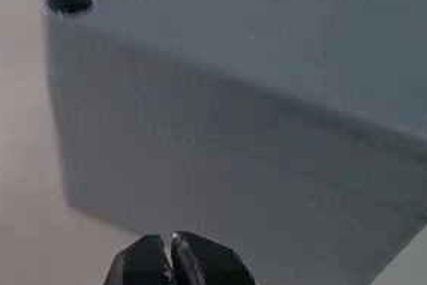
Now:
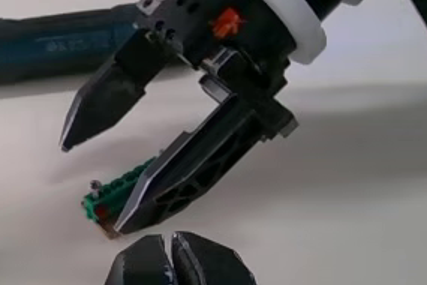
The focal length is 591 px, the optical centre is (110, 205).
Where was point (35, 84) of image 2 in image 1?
out of view
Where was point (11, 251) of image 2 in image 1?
out of view
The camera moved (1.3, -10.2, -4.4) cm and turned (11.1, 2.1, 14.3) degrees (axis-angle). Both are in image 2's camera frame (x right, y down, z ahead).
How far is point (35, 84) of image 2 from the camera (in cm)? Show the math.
In image 1: out of view, so can't triangulate
Estimated depth ≈ 38.4 cm
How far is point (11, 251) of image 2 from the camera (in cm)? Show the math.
In image 1: out of view, so can't triangulate
Estimated depth ≈ 29.1 cm
